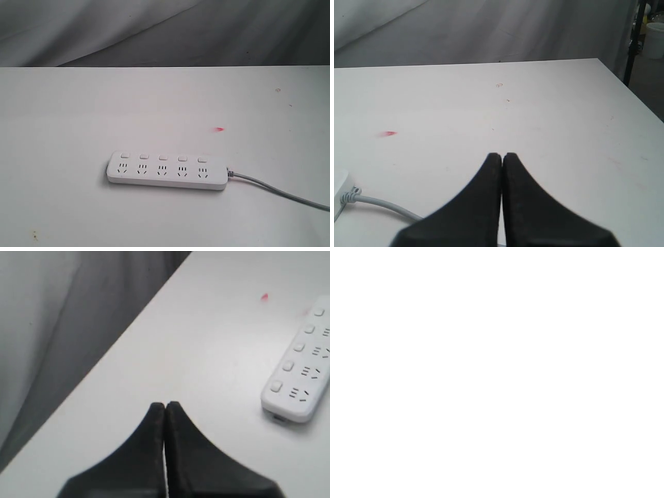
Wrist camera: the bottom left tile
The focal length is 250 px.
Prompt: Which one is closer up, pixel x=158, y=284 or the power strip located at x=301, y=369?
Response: The power strip located at x=301, y=369.

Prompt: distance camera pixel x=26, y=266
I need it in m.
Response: Approx. 0.623 m.

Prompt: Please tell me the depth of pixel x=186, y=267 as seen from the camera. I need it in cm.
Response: Approx. 77.2 cm.

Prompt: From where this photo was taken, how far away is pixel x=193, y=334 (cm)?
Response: Approx. 57.4 cm.

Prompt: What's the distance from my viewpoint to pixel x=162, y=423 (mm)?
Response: Approx. 95 mm.

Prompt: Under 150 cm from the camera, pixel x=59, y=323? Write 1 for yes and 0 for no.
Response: 1

